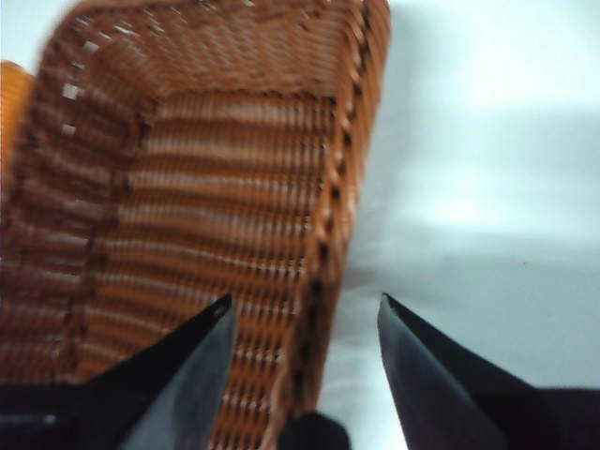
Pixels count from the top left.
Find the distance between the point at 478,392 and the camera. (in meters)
0.08
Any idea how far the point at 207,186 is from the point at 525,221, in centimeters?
16
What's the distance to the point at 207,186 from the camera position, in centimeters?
24
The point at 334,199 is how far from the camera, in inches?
6
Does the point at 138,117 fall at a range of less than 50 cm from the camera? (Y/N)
Y.
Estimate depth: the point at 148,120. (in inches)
11
